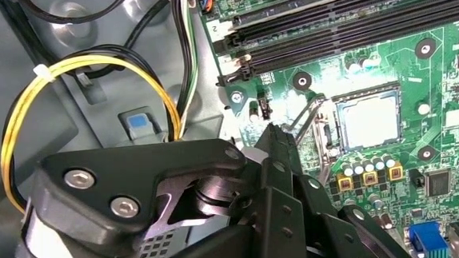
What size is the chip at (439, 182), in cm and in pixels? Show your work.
True size ≈ 1.7 cm
Endpoints: (426, 185), (449, 181)
Size in pixels = sqrt((449 - 426)^2 + (185 - 181)^2) = 23 px
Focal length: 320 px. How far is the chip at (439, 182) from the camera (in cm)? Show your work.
Depth = focal length * true size / size in pixels = 320 * 1.7 / 23 = 23.7 cm
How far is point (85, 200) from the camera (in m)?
0.07
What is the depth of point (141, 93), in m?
0.22
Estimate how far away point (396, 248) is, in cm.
10.8
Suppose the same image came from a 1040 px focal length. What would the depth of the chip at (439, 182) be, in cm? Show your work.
Depth = focal length * true size / size in pixels = 1040 * 1.7 / 23 = 76.9 cm
